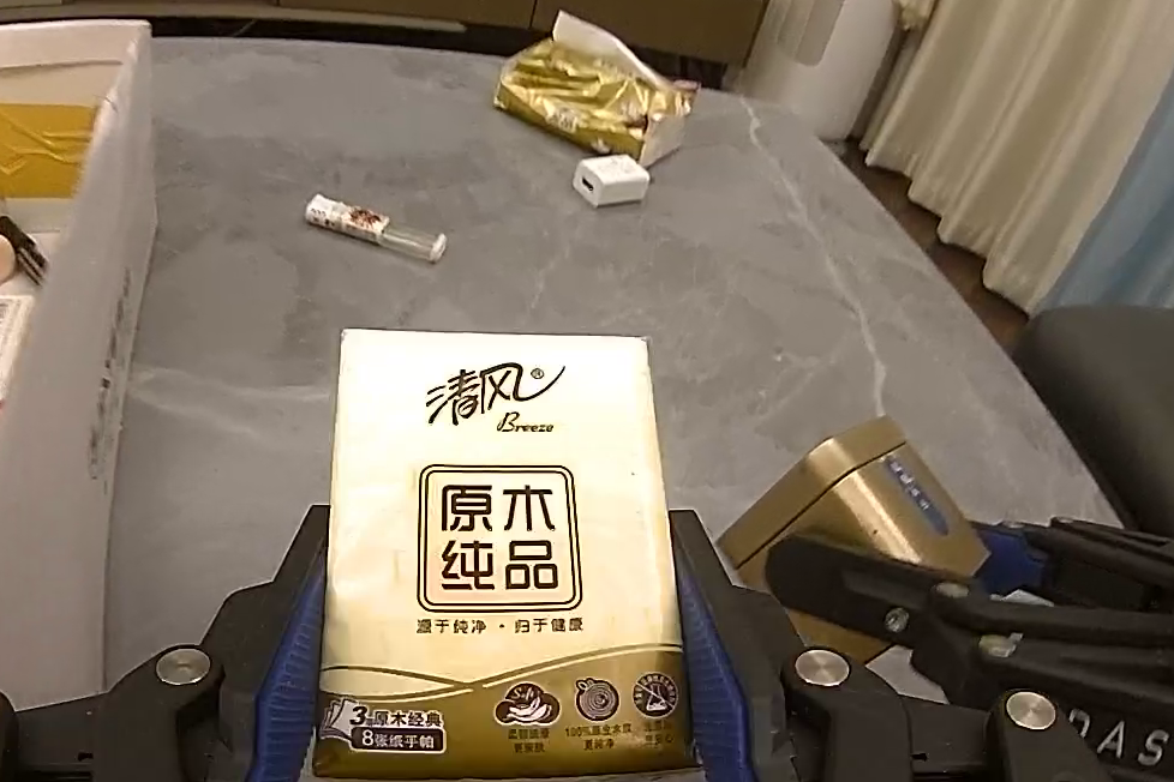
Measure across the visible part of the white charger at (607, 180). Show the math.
Physical span ≈ 5.3 cm
Endpoints: (573, 184), (649, 177)
Span in the image = √((649 − 573)² + (184 − 177)²) = 76 px
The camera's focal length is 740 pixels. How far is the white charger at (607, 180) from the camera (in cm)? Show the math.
Distance = focal length × physical span / span in the image = 740 × 5.3 / 76 = 51.6 cm
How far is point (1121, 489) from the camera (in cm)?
62.8
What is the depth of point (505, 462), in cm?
10.8
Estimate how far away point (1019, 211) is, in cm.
142.5
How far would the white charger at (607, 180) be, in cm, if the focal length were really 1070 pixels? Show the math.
Distance = focal length × physical span / span in the image = 1070 × 5.3 / 76 = 74.6 cm
